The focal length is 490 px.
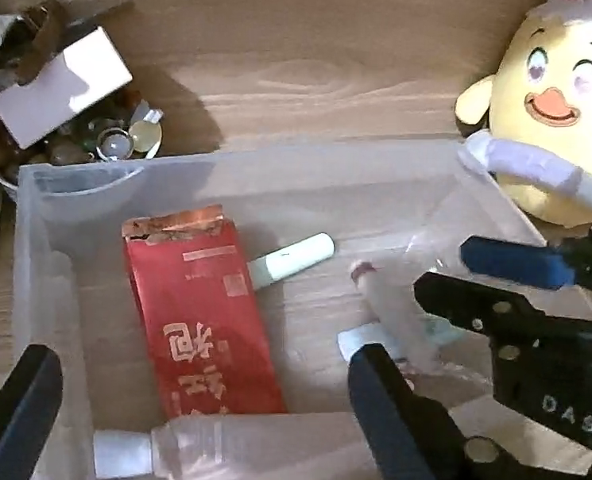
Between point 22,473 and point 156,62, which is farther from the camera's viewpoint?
point 156,62

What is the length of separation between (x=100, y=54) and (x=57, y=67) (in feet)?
0.077

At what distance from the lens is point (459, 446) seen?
0.265ft

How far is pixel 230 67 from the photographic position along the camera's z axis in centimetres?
33.3

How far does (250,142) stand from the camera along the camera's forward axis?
38.2cm

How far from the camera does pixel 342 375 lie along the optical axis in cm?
25.0

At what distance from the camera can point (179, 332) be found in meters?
0.216

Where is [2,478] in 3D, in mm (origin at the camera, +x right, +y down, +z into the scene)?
(-50, 44, 68)

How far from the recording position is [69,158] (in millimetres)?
238

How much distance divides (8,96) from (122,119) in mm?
78

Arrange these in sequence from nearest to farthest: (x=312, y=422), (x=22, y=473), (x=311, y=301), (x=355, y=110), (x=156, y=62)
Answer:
(x=22, y=473) → (x=312, y=422) → (x=311, y=301) → (x=156, y=62) → (x=355, y=110)

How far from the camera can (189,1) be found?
28.7 centimetres

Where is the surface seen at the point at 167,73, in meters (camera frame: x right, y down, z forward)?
(-0.087, -0.117, 0.317)

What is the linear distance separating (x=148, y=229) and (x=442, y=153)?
7.38 inches

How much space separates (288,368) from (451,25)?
0.308 metres

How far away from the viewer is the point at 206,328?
0.724 feet

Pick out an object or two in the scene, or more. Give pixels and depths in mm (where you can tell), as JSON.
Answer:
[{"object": "clear red-capped tube", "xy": [387, 299]}, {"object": "red packet", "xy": [202, 316], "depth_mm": 221}, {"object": "pale green tube", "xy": [292, 259], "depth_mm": 281}, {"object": "clear plastic bin", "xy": [41, 270]}, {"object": "yellow bunny-eared plush", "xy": [564, 127], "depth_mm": 322}]

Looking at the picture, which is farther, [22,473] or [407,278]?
[407,278]
